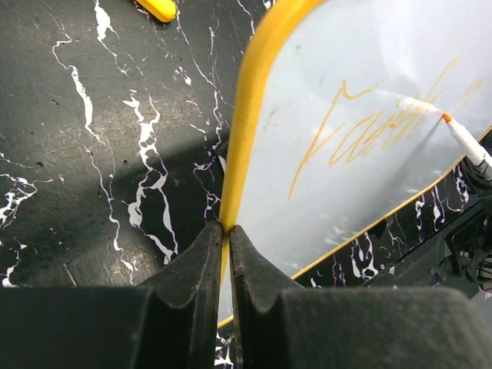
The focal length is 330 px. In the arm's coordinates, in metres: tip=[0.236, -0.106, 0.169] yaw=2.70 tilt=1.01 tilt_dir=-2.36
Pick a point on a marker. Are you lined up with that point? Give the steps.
Marker: pixel (490, 169)
Spot straight below the gripper: (140, 214)
Offset right in the image: about 0.188 m
Offset up in the image: about 0.033 m
Image right, in the arm's axes = (cos(yaw), sin(yaw)) = (cos(2.70), sin(2.70)) = (-0.904, 0.427)
Image up, in the arm's axes = (-sin(yaw), cos(yaw)) = (-0.427, -0.904)
Move = offset right * image right + offset up * image up = 0.188 * (-0.904, 0.427) + 0.033 * (-0.427, -0.904) = (-0.184, 0.050) m
Target = tip + move = (0.236, -0.106) + (-0.184, 0.050) = (0.052, -0.056) m
Distance to move = sqrt((-0.184)^2 + 0.050^2) = 0.191 m
Lined up (within 0.02 m)? 0.191 >= 0.02, so no
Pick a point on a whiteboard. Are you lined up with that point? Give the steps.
Whiteboard: pixel (351, 150)
Spot straight below the gripper: (140, 214)
Offset right in the image: about 0.060 m
Offset up in the image: about 0.037 m
Image right, in the arm's axes = (cos(yaw), sin(yaw)) = (cos(2.70), sin(2.70)) = (-0.904, 0.427)
Image up, in the arm's axes = (-sin(yaw), cos(yaw)) = (-0.427, -0.904)
Move = offset right * image right + offset up * image up = 0.060 * (-0.904, 0.427) + 0.037 * (-0.427, -0.904) = (-0.070, -0.008) m
Target = tip + move = (0.236, -0.106) + (-0.070, -0.008) = (0.166, -0.114) m
Distance to move = sqrt((-0.070)^2 + (-0.008)^2) = 0.070 m
Lined up (within 0.02 m)? 0.070 >= 0.02, so no
